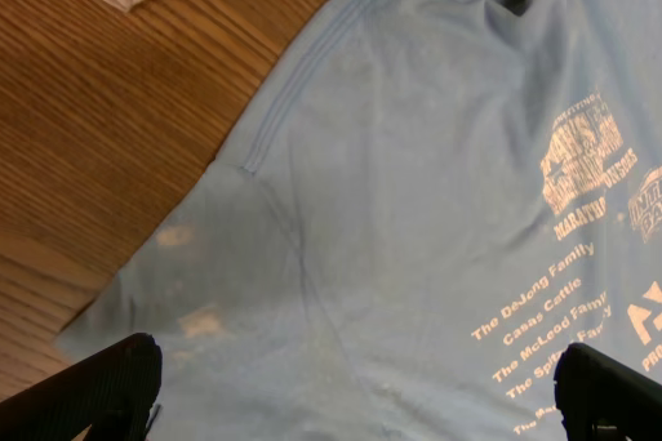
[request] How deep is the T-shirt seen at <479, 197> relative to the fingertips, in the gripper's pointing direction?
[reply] 17.9 centimetres
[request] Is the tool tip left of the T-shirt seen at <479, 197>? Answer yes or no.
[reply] yes
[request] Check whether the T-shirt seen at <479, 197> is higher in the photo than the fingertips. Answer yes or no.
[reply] yes
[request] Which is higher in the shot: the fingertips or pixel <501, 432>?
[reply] the fingertips
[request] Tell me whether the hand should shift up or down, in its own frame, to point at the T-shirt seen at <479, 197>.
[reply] down
